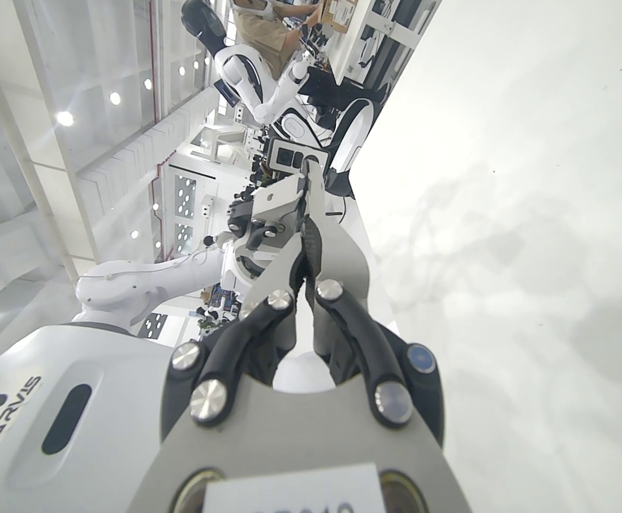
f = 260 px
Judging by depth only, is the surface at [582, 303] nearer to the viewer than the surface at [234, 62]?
Yes
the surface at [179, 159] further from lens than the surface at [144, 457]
Yes
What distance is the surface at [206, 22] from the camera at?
1.24 m
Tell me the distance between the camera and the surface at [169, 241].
5.93 m
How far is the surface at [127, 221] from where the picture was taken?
4.81 m
